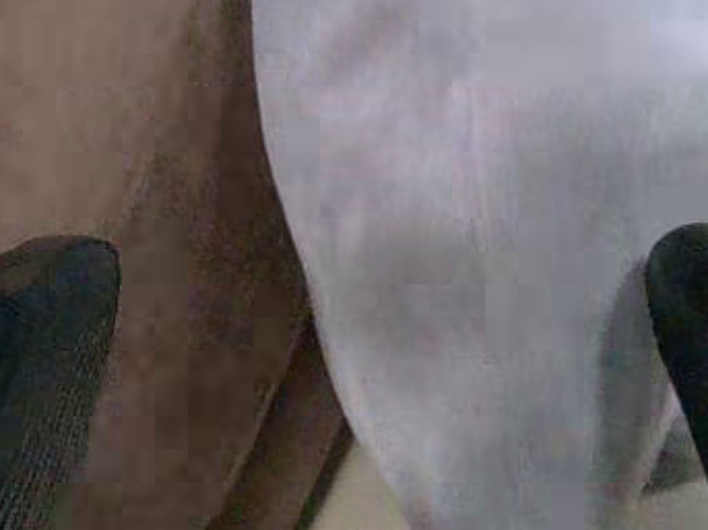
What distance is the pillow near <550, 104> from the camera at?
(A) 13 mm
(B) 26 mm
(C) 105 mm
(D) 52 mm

C

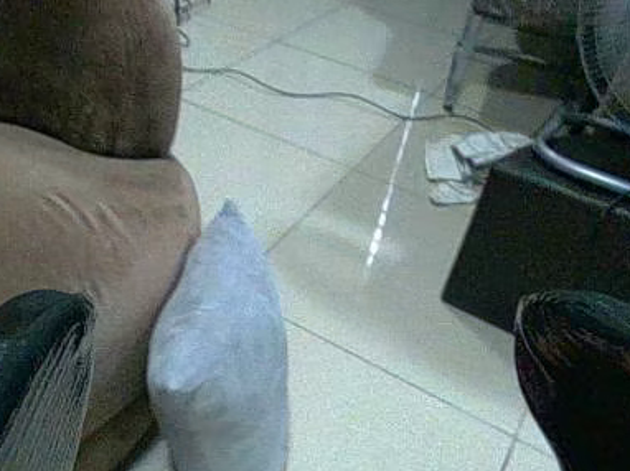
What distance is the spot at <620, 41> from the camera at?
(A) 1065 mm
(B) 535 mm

A

